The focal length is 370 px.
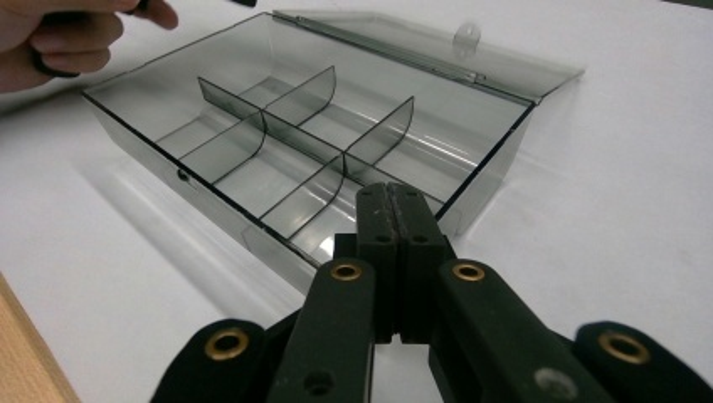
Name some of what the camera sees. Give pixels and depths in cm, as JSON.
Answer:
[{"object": "box", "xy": [278, 133], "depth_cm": 20.5}]

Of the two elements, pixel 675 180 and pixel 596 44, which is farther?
pixel 596 44

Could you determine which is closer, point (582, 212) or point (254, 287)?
point (254, 287)

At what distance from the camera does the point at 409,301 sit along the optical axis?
0.080 meters

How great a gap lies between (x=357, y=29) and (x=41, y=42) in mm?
223

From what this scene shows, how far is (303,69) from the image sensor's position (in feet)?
0.859

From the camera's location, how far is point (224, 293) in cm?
15.4

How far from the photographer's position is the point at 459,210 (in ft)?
0.459

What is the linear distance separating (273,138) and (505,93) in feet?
0.424

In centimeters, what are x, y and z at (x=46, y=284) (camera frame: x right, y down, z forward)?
(-13.5, 3.6, 15.9)

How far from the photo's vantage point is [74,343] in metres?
0.141

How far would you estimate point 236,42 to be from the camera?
0.782ft

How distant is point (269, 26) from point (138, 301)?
0.191 meters

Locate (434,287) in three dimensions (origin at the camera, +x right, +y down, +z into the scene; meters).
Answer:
(0.016, 0.017, 0.074)

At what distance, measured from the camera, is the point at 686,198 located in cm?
17.9

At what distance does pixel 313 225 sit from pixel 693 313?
0.159m

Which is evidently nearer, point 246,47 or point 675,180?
point 675,180

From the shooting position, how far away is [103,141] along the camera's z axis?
0.734 ft
